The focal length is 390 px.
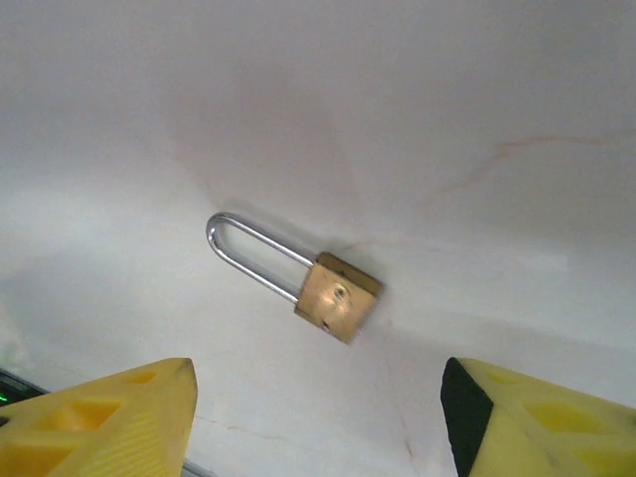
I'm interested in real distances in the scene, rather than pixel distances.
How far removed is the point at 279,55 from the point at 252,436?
221 mm

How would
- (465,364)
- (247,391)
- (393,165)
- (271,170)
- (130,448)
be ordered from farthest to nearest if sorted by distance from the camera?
(247,391), (271,170), (393,165), (465,364), (130,448)

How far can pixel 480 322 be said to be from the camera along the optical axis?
13.2cm

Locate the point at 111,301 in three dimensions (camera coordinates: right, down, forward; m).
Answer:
(-0.125, 0.039, 0.238)

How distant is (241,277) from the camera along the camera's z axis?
0.175 metres

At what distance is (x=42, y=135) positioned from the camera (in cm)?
18.8

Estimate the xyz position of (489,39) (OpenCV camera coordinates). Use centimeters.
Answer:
(4.2, -4.8, 9.4)

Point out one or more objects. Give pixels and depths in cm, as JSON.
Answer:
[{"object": "brass padlock", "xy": [338, 299], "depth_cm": 13.9}, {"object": "pale table", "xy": [447, 119], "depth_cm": 10.6}]

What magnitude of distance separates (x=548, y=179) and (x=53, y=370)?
40.9 cm

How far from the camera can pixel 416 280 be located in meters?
0.135

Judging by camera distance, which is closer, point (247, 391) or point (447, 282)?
point (447, 282)

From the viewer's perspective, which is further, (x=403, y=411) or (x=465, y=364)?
(x=403, y=411)

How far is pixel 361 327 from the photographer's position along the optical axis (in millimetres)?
157

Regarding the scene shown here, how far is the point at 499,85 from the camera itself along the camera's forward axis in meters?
0.097

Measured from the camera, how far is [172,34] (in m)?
0.130

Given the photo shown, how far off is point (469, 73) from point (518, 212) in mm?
41

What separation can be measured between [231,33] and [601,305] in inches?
5.44

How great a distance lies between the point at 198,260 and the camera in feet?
0.598
